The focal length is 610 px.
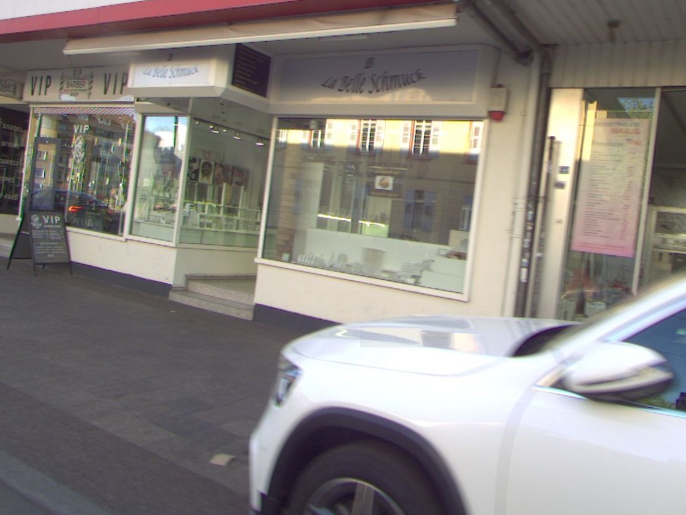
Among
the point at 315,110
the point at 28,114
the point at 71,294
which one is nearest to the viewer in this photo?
the point at 315,110

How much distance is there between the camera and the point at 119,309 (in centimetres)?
825

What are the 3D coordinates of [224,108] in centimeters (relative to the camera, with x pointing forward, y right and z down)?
(792, -149, -183)

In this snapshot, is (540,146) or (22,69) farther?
(22,69)

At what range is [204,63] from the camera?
7378 mm

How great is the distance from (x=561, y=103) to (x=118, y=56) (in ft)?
17.9

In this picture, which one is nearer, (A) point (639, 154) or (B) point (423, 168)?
(A) point (639, 154)

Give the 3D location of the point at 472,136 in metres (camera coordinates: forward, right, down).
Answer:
(7.00, 1.52, -1.35)

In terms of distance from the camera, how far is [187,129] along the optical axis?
10255mm

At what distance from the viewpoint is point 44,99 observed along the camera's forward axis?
11.2m

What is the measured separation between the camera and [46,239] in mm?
10388

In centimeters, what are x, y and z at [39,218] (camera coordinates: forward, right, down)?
(1044, -492, -62)

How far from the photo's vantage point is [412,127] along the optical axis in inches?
280

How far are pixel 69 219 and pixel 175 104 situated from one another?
5.39 m

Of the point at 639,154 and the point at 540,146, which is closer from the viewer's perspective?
the point at 639,154

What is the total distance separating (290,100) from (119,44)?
87.2 inches

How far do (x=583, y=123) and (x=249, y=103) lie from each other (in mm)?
3993

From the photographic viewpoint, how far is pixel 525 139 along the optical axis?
20.1 feet

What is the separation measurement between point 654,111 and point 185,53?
18.0 feet

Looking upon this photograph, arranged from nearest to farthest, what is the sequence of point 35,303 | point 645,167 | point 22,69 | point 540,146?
point 645,167 → point 540,146 → point 35,303 → point 22,69

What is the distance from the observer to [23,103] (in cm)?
1168

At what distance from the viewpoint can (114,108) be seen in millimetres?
10151

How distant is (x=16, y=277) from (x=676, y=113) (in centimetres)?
957
